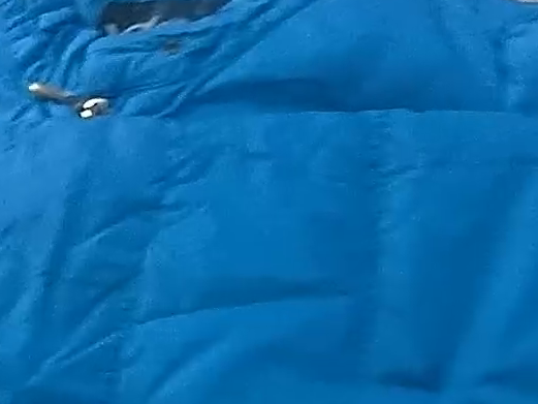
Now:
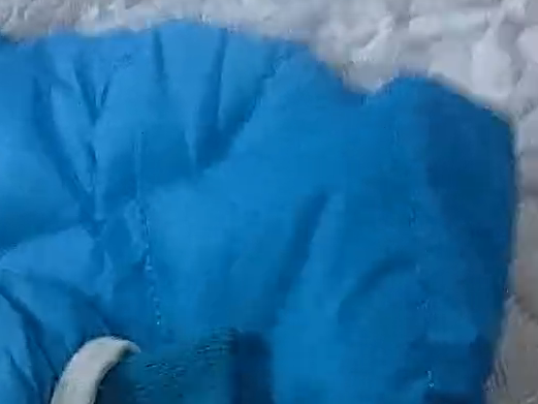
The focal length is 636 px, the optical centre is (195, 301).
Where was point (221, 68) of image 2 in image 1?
out of view
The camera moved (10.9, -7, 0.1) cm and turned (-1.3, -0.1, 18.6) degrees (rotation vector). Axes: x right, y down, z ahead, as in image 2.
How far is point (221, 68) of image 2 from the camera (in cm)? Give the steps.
Same point in image 1: out of view, so can't triangulate
Depth by eye ≈ 17.6 cm
